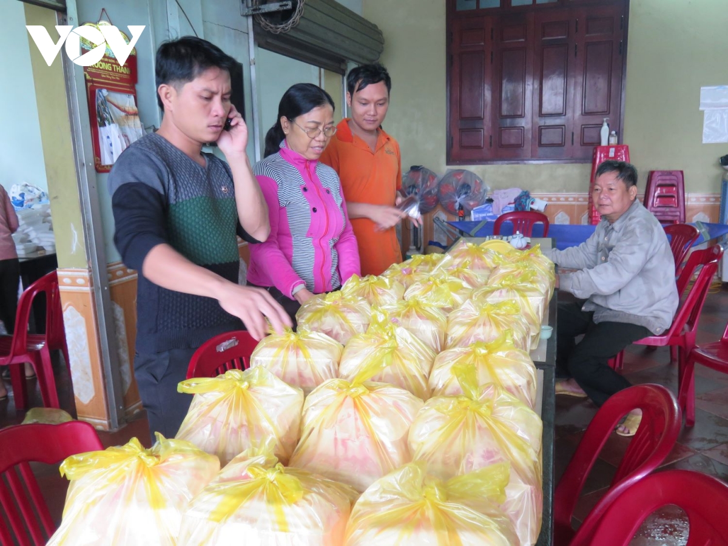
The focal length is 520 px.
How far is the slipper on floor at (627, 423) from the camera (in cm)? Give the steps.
Endpoints: (636, 413), (622, 436)
True span ~ 13.8 cm
Span in pixels = sqrt((636 - 622)**2 + (436 - 413)**2) = 27 px
Depth = focal length * true span / span in pixels = 520 * 13.8 / 27 = 265.8 cm
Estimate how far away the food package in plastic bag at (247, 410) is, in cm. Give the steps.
Endpoints: (177, 390), (303, 391)
True span ~ 19.2 cm
Span in pixels = sqrt((303 - 177)**2 + (391 - 390)**2) = 126 px
Depth = focal length * true span / span in pixels = 520 * 19.2 / 126 = 79.2 cm
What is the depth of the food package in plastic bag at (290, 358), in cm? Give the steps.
Endpoints: (263, 338), (337, 376)
True span ~ 16.3 cm
Span in pixels = sqrt((337 - 263)**2 + (376 - 338)**2) = 83 px
Depth = focal length * true span / span in pixels = 520 * 16.3 / 83 = 102.1 cm
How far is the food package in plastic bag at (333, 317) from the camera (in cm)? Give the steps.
Endpoints: (301, 304), (367, 328)
True span ~ 17.1 cm
Span in pixels = sqrt((367 - 301)**2 + (328 - 304)**2) = 70 px
Depth = focal length * true span / span in pixels = 520 * 17.1 / 70 = 127.0 cm
